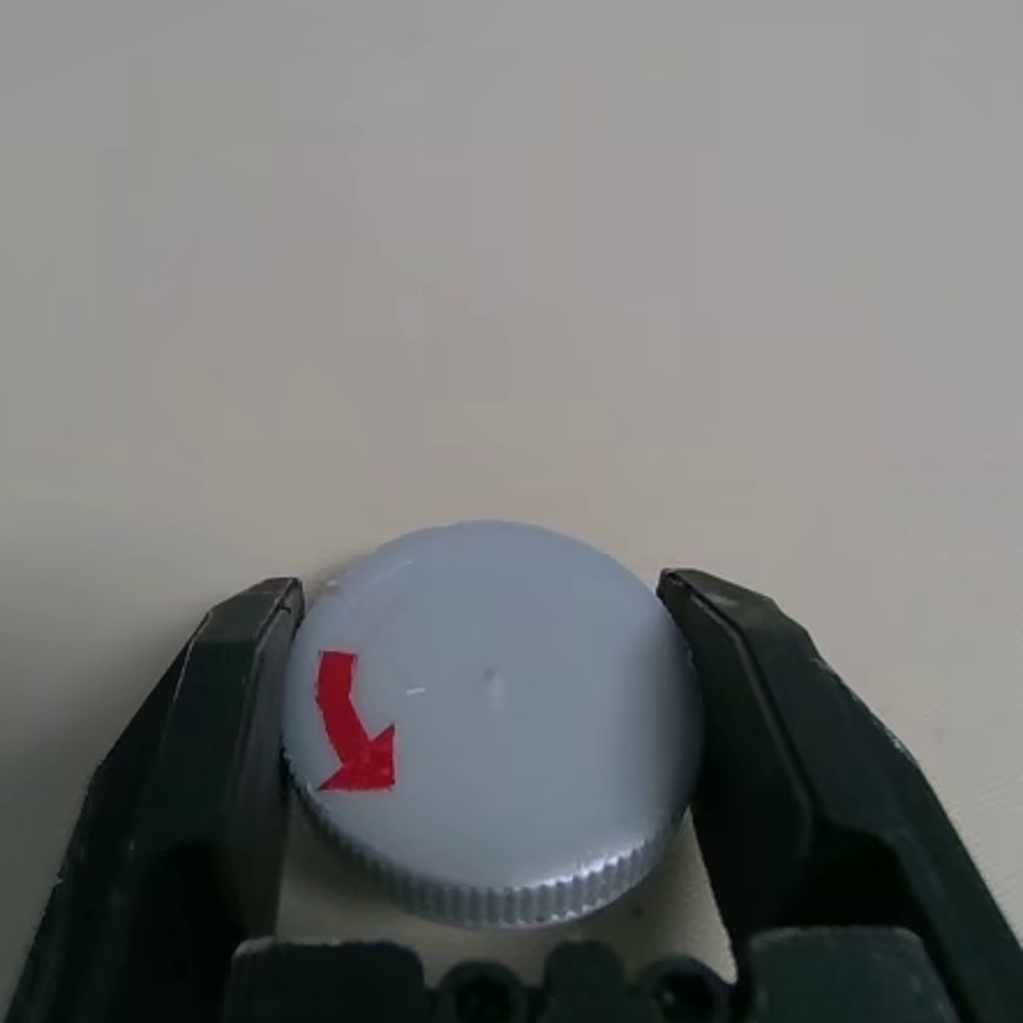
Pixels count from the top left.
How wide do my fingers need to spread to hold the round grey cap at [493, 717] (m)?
0.046m wide.
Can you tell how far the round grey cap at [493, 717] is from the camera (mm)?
About 101mm.
